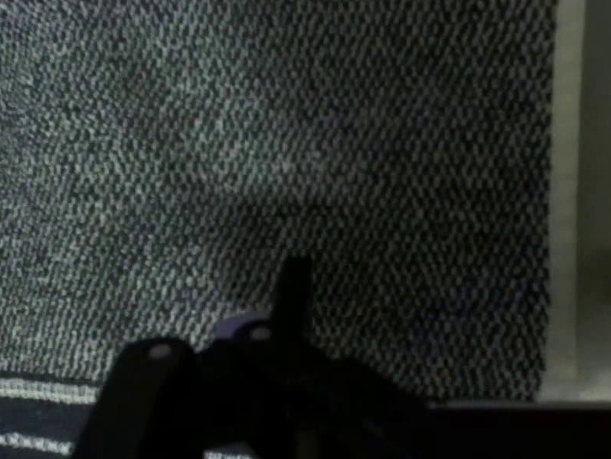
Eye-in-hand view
distance between the surface at (112, 38) and the surface at (42, 296) ... 9.0 cm
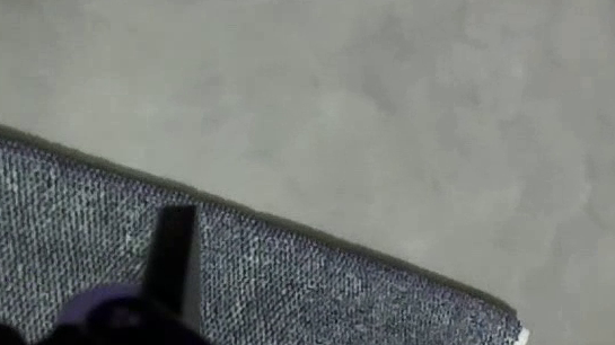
distance between the surface at (302, 249) and the surface at (599, 208) ... 22.4 cm
